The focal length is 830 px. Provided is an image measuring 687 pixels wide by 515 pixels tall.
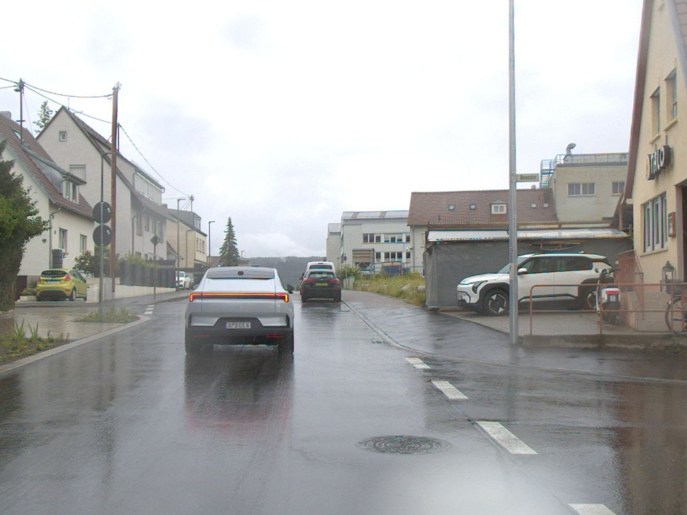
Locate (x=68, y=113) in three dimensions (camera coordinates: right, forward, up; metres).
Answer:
(-19.99, 59.68, 9.95)

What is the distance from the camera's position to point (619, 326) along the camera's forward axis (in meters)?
16.7

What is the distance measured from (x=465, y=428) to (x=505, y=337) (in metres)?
8.12

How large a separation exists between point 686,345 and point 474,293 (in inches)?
308

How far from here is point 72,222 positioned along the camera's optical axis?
46154 millimetres

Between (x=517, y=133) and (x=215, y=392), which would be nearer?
(x=215, y=392)

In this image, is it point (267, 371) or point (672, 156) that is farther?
point (672, 156)

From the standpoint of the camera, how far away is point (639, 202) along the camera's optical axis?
2361 cm

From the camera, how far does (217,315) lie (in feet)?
45.8

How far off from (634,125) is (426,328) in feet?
30.4

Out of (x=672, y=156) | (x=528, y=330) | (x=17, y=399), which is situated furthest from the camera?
(x=17, y=399)

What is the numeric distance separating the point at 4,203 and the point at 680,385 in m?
17.1

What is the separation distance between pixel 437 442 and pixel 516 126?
9.76 metres

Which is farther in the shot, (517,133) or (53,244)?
(53,244)

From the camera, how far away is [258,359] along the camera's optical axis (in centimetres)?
1411

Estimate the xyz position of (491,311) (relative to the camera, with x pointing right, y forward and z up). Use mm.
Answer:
(3947, 22144, -1381)

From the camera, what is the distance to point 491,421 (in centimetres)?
838

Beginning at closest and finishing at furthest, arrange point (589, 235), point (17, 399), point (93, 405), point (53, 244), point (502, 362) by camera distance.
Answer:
point (93, 405) → point (502, 362) → point (17, 399) → point (589, 235) → point (53, 244)

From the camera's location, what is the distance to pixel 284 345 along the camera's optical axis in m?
14.2

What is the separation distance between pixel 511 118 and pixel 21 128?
1424 inches

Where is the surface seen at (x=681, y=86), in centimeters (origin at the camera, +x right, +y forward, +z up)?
(751, 1859, 363)

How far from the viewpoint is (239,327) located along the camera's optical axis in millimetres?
13949

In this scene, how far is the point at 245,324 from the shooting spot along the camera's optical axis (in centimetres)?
1394
